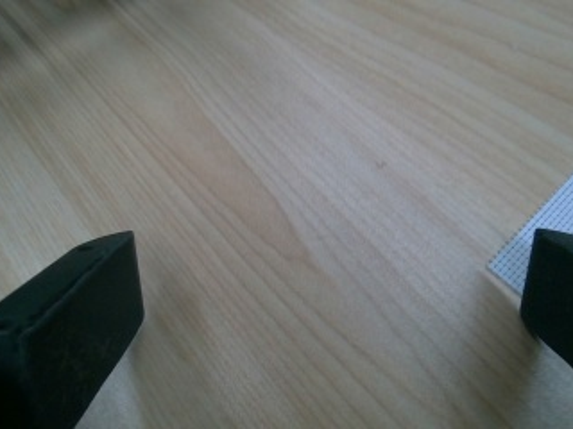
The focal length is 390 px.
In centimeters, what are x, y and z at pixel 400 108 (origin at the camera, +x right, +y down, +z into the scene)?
(3.7, -3.5, 12.7)

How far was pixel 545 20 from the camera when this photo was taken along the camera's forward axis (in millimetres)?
145

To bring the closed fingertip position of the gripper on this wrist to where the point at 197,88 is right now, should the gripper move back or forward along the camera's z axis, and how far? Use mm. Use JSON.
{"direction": "forward", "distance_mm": 22}

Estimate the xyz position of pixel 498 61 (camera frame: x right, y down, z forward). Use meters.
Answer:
(0.075, -0.054, 0.135)

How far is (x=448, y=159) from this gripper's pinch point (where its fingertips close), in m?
0.044

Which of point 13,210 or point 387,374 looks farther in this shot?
point 13,210

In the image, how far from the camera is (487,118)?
0.405 ft

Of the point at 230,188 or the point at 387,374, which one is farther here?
the point at 230,188

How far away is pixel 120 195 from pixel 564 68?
154 mm

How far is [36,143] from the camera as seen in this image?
0.412 ft

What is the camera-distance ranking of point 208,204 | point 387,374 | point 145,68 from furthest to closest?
point 145,68 → point 208,204 → point 387,374

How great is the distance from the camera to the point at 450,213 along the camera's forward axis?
4.26 inches

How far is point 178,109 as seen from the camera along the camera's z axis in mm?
130

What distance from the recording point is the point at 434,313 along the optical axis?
0.313 feet

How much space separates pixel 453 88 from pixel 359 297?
0.265 feet

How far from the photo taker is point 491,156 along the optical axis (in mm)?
116

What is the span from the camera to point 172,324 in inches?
3.82

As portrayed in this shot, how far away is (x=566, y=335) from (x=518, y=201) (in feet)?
0.159

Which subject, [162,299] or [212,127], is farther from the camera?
[212,127]

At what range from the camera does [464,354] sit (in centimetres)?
9.1

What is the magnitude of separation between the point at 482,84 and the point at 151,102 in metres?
0.112

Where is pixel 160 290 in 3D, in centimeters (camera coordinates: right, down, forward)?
(-3.2, 2.0, 10.1)

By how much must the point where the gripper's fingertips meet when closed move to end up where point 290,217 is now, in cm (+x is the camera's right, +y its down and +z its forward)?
(-1.0, -0.6, -0.3)

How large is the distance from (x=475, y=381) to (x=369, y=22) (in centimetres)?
12.7

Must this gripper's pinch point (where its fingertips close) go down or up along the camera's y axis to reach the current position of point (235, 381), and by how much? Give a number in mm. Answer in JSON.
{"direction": "down", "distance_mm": 32}

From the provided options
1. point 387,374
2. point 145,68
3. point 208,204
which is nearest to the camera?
point 387,374
